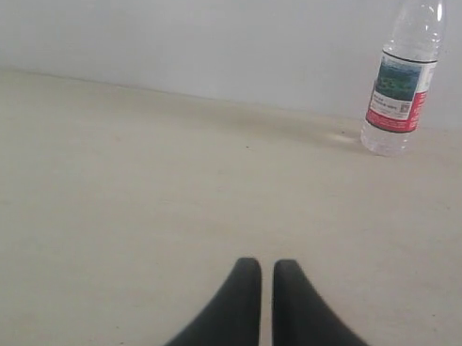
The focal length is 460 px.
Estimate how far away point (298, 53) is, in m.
0.635
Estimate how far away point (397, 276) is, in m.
0.401
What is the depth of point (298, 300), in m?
0.091
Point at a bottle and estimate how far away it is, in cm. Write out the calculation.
Pixel: (409, 57)
Endpoints: (381, 59), (433, 73)
Apparent span = √((433 - 381)² + (73 - 59)²) = 54 px
Real span ≈ 6.2 cm
Depth = focal length · real span / apparent span = 460 · 6.2 / 54 = 52.8 cm
